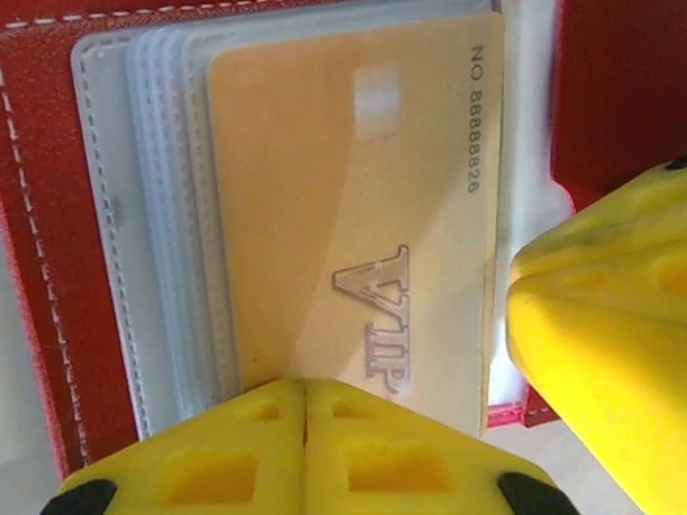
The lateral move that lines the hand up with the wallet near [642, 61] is 0.068 m right.
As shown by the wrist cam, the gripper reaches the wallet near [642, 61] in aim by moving up.
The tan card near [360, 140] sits 0.087 m from the camera.
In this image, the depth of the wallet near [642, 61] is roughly 0.123 m.
